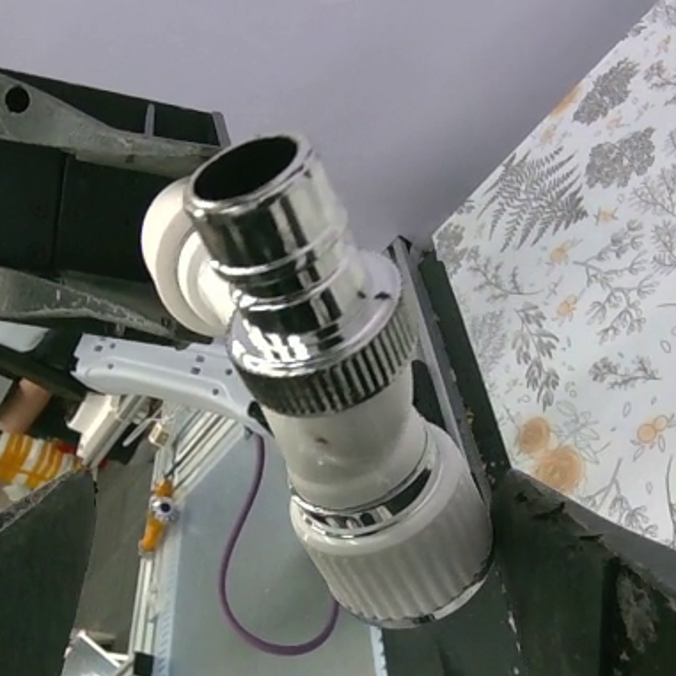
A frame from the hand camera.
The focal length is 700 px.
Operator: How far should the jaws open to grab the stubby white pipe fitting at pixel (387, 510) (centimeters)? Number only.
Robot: 2
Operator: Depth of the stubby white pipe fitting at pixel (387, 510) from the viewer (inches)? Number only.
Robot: 5
